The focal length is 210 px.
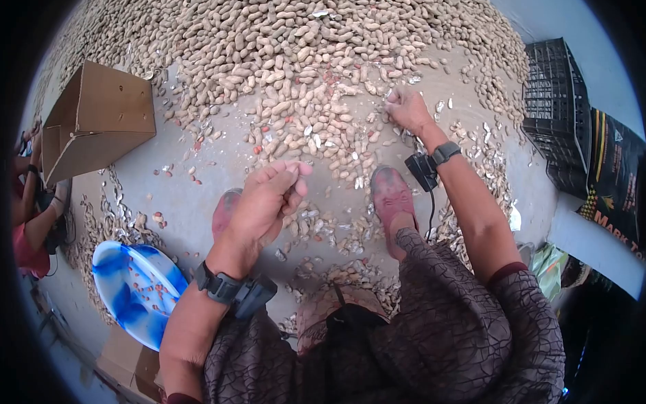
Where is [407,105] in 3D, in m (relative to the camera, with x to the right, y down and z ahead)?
(0.148, -0.172, 0.325)

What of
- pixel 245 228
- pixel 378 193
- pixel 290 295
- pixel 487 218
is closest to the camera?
pixel 245 228

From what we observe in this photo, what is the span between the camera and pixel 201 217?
437 millimetres

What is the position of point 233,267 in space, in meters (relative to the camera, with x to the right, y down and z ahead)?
(-0.094, 0.069, 0.200)

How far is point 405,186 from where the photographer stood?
0.45 metres

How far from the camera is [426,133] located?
307mm

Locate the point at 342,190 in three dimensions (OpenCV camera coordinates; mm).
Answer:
(44, -25, 469)

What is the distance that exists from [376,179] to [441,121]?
24.5 centimetres

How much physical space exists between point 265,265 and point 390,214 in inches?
12.23

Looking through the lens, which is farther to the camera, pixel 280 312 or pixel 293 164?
pixel 280 312

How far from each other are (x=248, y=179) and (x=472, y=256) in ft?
1.10

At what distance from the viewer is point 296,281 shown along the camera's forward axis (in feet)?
1.67

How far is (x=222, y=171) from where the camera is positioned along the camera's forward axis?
0.42 meters

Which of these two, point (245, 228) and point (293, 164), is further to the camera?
point (293, 164)

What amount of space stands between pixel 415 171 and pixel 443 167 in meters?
0.06

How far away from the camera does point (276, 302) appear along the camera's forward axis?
1.694 ft

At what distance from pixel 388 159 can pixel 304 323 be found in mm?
439

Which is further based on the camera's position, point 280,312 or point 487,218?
point 280,312

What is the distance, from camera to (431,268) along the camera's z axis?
0.20 meters

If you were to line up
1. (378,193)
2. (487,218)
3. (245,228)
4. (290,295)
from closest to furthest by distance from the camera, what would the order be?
1. (245,228)
2. (487,218)
3. (378,193)
4. (290,295)

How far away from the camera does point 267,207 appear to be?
0.22 meters

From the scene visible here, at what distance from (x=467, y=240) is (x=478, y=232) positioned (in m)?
0.03

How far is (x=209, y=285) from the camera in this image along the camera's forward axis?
0.612ft
